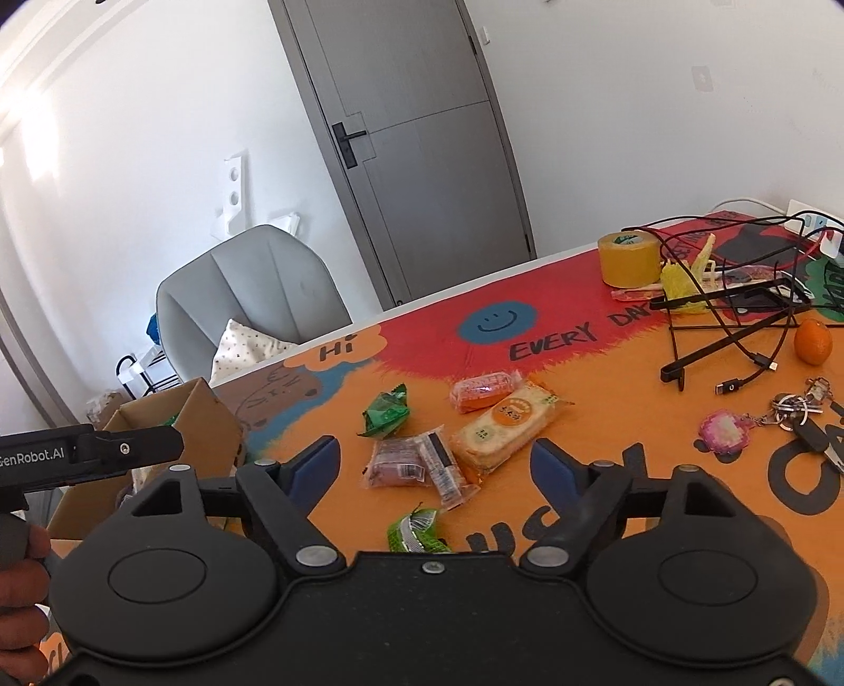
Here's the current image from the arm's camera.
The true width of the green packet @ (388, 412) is 34 mm.
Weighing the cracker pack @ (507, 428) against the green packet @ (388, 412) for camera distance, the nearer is the cracker pack.
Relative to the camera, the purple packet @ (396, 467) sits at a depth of 284 mm.
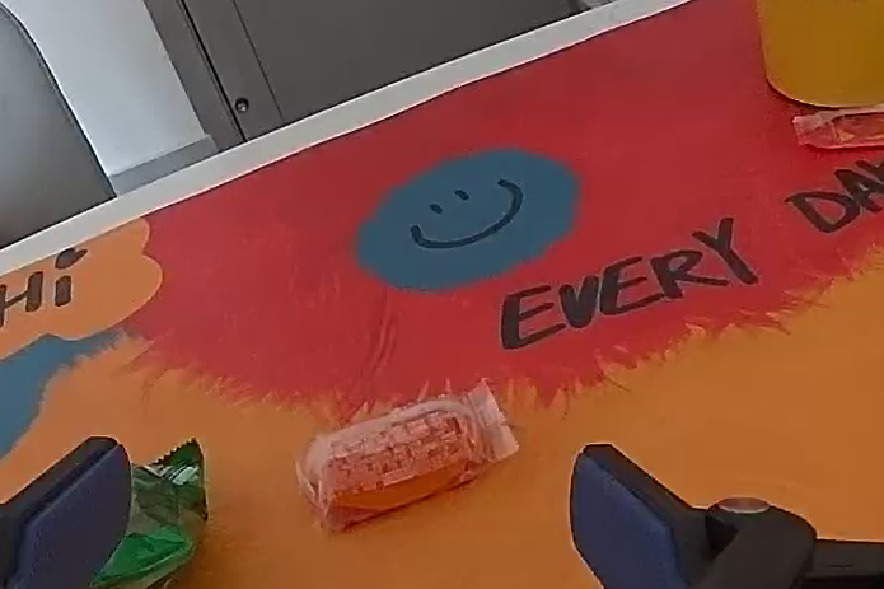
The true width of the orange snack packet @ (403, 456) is 29 mm.
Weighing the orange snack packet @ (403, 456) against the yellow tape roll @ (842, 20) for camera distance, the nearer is the orange snack packet.
